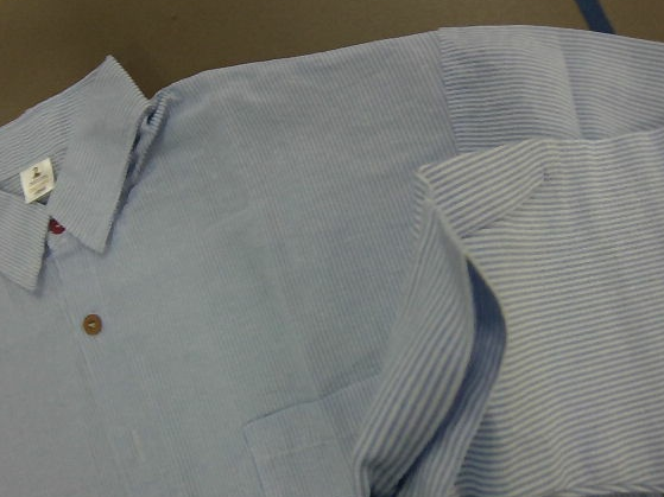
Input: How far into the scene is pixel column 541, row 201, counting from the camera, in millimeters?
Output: 256
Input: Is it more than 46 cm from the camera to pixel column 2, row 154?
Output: no
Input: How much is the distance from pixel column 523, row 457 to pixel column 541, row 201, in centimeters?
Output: 11.2
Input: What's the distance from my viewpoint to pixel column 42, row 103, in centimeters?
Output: 36.0
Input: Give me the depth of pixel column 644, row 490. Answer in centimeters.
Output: 23.7
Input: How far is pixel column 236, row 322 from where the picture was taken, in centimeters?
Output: 32.2
